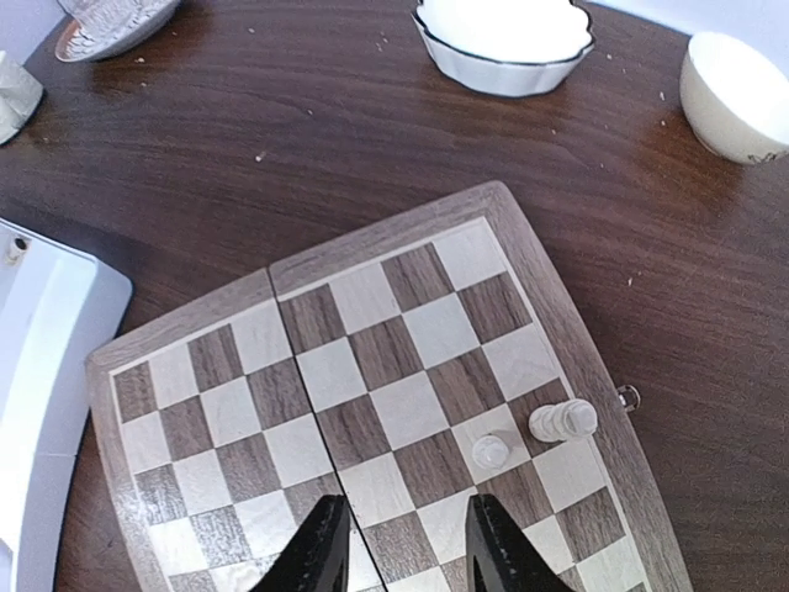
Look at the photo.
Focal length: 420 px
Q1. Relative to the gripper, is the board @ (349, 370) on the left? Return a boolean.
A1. True

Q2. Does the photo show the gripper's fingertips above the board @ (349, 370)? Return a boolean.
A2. False

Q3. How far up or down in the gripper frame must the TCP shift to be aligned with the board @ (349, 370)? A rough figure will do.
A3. 3 cm down

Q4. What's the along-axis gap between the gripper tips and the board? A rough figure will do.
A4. 11 cm

